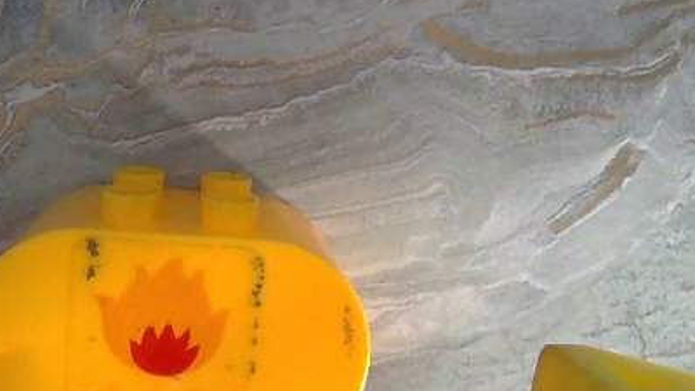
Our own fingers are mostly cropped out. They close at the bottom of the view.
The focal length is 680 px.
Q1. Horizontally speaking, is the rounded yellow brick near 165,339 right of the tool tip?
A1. No

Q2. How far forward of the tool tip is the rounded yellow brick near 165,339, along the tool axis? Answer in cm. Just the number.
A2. 1.1

